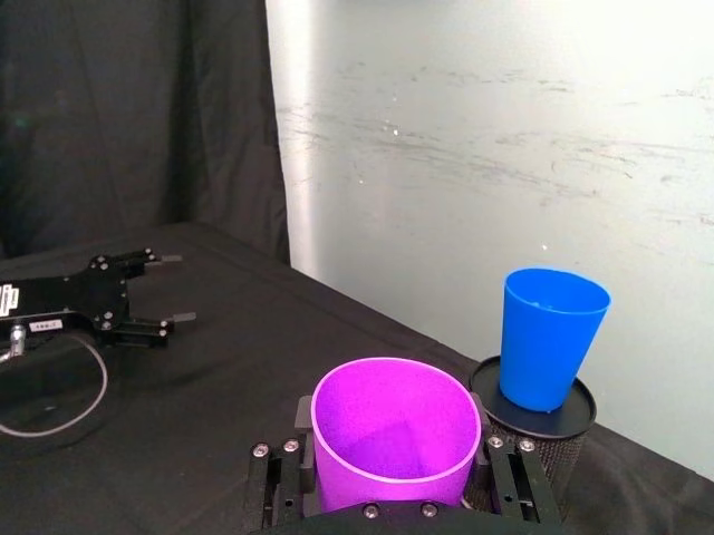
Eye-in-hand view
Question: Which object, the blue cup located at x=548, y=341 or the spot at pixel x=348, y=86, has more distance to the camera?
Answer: The spot at pixel x=348, y=86.

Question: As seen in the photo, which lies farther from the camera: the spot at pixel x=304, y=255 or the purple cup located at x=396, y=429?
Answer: The spot at pixel x=304, y=255.

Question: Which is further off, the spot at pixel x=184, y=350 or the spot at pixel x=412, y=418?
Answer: The spot at pixel x=184, y=350.

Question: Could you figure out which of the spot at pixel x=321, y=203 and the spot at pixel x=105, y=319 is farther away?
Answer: The spot at pixel x=321, y=203.

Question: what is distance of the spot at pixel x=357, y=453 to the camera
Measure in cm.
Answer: 16.5 cm.

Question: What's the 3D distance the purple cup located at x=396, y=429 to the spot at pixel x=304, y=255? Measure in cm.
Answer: 99.0 cm.

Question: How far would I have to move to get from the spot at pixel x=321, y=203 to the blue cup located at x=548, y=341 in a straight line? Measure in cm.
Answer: 82.6 cm.

